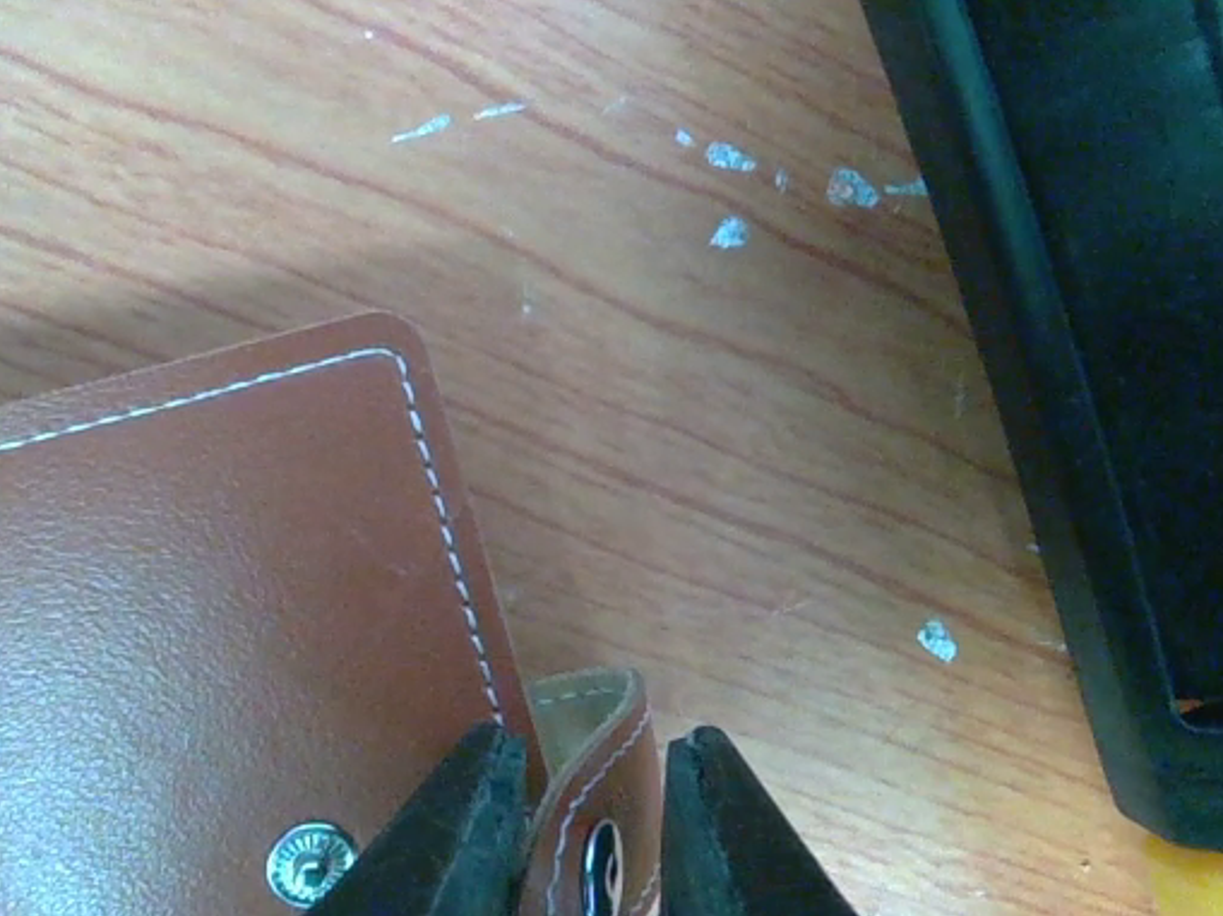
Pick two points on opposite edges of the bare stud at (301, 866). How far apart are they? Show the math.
Physical size: about 1.1 cm
Opposite edges: (273, 894), (340, 828)
Apparent size = sqrt((340 - 273)^2 + (894 - 828)^2) = 94 px
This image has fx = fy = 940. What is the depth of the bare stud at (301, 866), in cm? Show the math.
Depth = focal length * physical size / apparent size = 940 * 1.1 / 94 = 11.0 cm
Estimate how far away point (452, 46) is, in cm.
10.8
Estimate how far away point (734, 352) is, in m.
0.116
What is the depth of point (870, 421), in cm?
12.0
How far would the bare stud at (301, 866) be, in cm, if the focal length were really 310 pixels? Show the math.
Depth = focal length * physical size / apparent size = 310 * 1.1 / 94 = 3.6 cm
